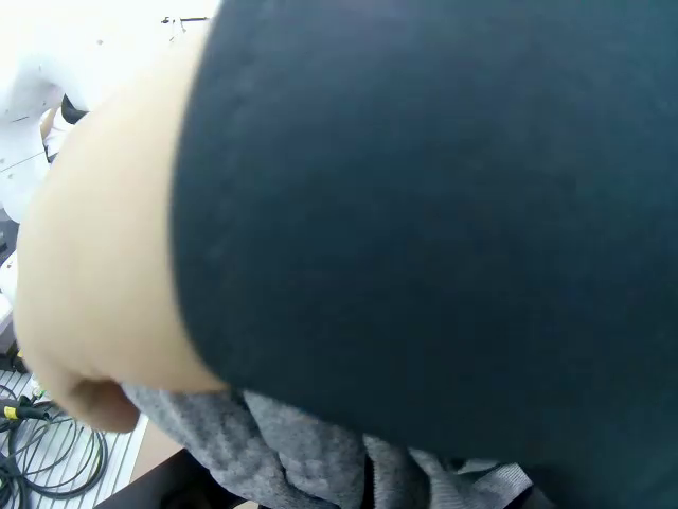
If I'm looking through this camera, how far away is the spot at (168, 33)?
=> About 198.8cm.
Please tell me the depth of the spot at (97, 463) as seen from the camera.
=> About 56.8cm.
What's the camera depth reading for the spot at (64, 436)?
=> About 59.0cm.
From this vantage point, how far off is the spot at (94, 445)?
=> About 60.0cm.
What is the distance between the spot at (94, 445) and the spot at (104, 457), measured point to point?
=> About 3.8cm.
I'd like to know the distance between the spot at (97, 463) and the spot at (168, 33).
=> About 243.3cm.
Need depth of the spot at (104, 457) from the camera.
=> About 58.5cm.
